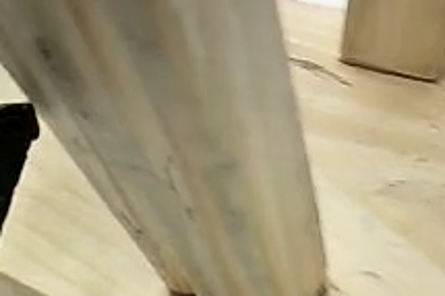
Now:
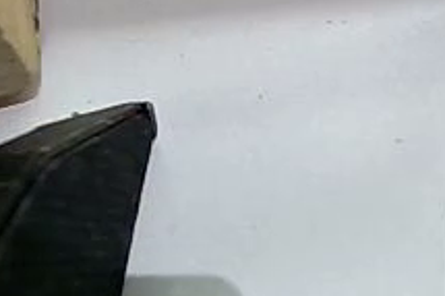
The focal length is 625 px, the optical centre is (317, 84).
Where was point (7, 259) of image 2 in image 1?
on the gripper
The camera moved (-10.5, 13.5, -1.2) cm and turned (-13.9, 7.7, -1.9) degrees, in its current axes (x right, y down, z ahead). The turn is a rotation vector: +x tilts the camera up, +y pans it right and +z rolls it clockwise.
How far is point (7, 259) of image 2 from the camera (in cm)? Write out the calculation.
Match in image 1: it moves with the camera, so can't triangulate
Depth by eye ≈ 6.1 cm
